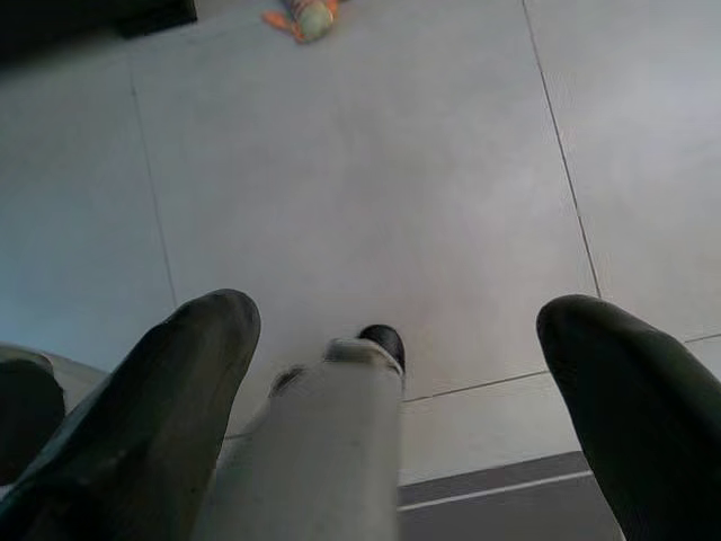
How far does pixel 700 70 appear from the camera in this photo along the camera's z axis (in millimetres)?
558

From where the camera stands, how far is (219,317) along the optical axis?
0.09 meters

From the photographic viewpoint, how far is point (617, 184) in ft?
1.86

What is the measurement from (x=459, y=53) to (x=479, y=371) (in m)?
0.41

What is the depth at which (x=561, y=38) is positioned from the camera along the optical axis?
57.8 centimetres

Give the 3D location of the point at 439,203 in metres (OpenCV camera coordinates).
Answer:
(0.102, -0.080, 0.591)

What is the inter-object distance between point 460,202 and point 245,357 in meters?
0.52

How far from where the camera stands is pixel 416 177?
1.953 ft

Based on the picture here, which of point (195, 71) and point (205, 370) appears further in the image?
point (195, 71)

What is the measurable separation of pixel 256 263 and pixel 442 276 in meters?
0.25

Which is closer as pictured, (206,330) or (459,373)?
(206,330)

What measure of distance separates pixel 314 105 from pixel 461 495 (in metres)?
0.54

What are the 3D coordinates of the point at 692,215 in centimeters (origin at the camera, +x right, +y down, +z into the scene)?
(40.7, -6.1, 55.8)

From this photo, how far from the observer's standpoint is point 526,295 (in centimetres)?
58.0

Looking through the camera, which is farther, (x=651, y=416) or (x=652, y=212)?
(x=652, y=212)

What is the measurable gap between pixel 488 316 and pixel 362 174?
247 millimetres

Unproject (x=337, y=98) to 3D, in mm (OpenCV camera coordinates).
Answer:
(-31, -222, 608)

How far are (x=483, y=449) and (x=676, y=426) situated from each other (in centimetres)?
57.8

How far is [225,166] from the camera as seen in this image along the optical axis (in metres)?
0.63

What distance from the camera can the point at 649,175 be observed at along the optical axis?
56.4cm

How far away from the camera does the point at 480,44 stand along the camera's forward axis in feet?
1.93
